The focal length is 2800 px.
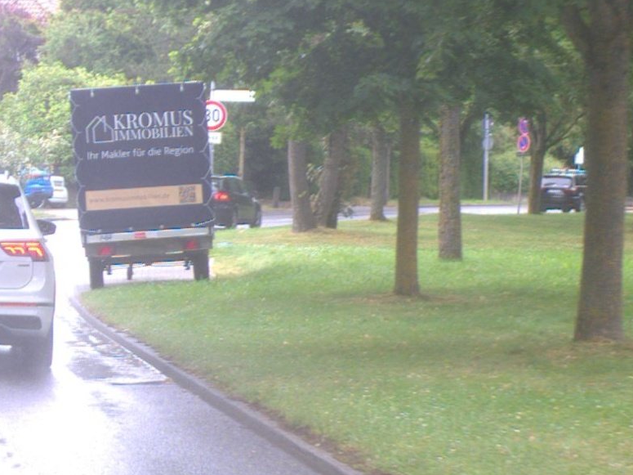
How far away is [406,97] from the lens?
2924cm

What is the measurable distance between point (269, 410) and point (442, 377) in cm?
182

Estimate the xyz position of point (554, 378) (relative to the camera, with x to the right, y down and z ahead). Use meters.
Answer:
(1.67, 0.98, 19.75)

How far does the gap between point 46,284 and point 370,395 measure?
474 centimetres

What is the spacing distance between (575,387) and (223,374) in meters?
3.82

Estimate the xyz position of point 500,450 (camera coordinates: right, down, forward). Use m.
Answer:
(0.95, 1.10, 14.56)

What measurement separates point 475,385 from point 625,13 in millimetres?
3680

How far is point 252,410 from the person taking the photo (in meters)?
19.2

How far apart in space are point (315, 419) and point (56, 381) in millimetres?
5813

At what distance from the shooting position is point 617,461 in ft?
46.4

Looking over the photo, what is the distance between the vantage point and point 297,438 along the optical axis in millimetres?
16822

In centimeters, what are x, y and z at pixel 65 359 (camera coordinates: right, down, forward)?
(-204, 99, 2274)

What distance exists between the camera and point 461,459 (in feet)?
46.5

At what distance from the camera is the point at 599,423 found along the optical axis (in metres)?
16.2

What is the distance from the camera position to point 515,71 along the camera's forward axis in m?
30.5

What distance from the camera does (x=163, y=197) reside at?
38.1 meters

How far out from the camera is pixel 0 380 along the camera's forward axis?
22164mm
